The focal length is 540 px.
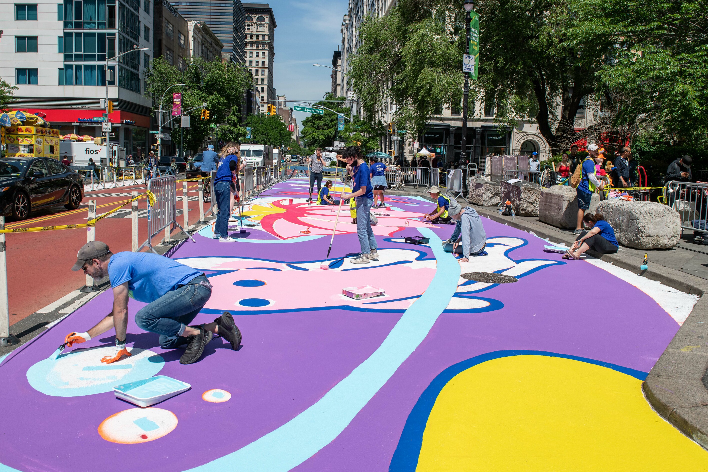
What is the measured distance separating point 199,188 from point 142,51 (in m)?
53.4

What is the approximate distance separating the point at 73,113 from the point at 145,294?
184ft

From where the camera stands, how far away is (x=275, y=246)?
1122cm

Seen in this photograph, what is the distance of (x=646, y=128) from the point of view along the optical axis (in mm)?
21613

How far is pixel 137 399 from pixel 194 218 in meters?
12.2

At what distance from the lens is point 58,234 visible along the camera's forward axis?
12372 millimetres

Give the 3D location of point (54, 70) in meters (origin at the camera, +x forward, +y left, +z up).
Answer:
(52.63, 28.98, 16.05)

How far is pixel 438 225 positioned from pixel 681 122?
6.96 metres

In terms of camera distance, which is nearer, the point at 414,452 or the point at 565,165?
the point at 414,452

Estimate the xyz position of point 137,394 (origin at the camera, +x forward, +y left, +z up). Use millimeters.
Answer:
(4024, 1599, -1166)

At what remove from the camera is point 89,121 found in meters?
53.0

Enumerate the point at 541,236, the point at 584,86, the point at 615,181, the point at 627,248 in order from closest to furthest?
the point at 627,248 → the point at 541,236 → the point at 615,181 → the point at 584,86

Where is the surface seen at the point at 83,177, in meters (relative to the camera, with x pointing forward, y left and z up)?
(18.51, 9.18, 1.97)

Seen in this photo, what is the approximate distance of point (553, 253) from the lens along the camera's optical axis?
10.8m

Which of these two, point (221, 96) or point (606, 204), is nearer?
point (606, 204)

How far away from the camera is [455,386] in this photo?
451 cm

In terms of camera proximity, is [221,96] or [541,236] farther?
[221,96]

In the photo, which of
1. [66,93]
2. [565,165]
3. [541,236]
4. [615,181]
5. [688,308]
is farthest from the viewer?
[66,93]

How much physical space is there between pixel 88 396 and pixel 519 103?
24.8 meters

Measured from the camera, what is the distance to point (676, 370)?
462 centimetres

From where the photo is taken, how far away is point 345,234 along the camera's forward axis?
13047mm

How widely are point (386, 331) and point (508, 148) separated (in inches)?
2035

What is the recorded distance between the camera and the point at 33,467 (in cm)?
323
